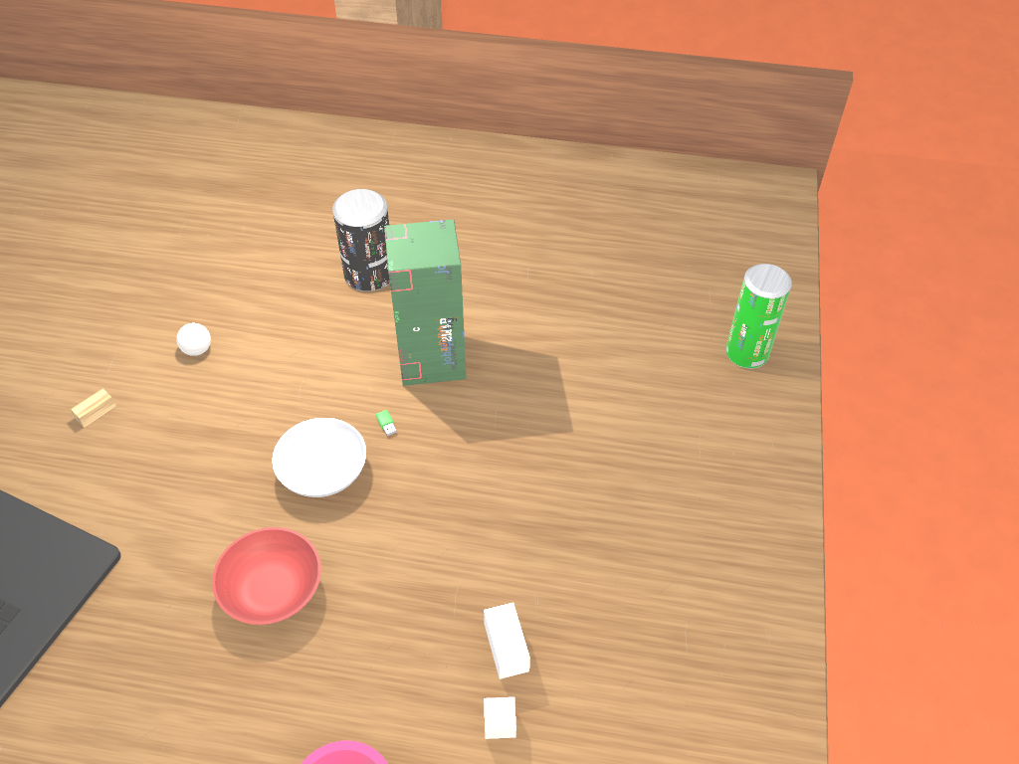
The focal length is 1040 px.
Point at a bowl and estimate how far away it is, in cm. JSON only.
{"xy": [319, 457], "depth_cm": 118.0}
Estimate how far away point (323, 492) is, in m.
1.122
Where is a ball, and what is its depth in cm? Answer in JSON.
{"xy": [193, 339], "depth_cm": 124.7}
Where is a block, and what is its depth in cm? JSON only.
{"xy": [507, 641], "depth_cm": 101.3}
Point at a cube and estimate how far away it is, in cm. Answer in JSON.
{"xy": [500, 717], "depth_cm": 97.1}
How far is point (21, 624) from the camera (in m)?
1.045
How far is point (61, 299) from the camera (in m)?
1.332
